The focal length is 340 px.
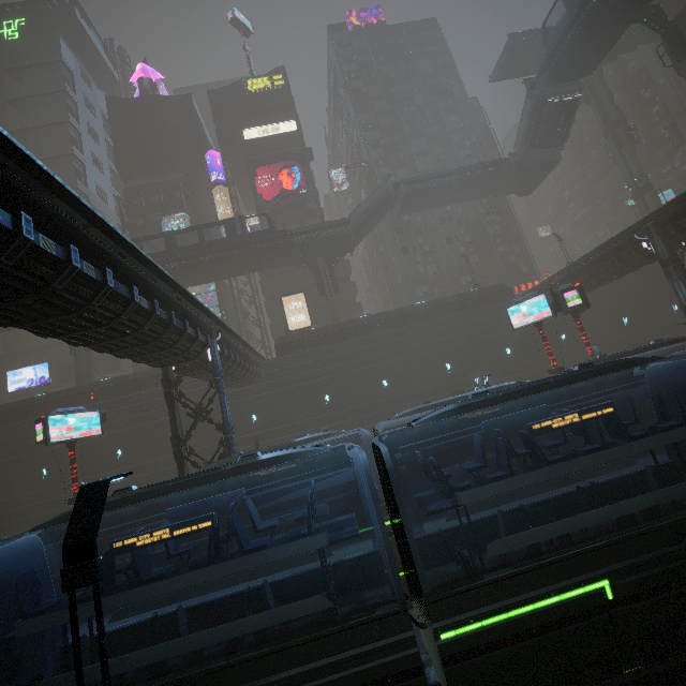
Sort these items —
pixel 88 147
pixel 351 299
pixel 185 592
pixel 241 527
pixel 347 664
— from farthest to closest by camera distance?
1. pixel 88 147
2. pixel 351 299
3. pixel 185 592
4. pixel 241 527
5. pixel 347 664

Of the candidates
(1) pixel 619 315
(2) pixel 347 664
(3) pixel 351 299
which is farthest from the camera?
(3) pixel 351 299

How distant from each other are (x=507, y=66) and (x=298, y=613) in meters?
57.4

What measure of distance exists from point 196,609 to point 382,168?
165ft

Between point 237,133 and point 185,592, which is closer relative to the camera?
point 185,592

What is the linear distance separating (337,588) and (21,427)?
34666mm

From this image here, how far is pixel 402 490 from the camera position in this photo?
49.8ft

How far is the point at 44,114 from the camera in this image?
5412 cm

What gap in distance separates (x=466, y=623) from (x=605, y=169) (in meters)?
85.0

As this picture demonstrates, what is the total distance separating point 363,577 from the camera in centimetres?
842

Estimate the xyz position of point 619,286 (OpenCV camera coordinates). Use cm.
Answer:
(2738, -558, 3403)

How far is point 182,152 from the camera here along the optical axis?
47.7m

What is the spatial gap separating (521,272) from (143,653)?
4890cm

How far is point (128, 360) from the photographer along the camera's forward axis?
4759 centimetres

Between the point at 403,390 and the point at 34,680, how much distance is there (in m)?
27.6

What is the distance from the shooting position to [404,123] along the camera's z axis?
160 ft

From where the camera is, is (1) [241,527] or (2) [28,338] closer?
(1) [241,527]

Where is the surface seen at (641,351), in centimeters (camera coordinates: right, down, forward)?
(1331, 36, 1530)

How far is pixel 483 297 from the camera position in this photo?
111ft

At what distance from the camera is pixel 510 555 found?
815cm

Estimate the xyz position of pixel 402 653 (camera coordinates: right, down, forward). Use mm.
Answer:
(1026, 5354, 5918)

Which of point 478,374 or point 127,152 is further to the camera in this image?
point 127,152

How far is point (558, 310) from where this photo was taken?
19.6 meters
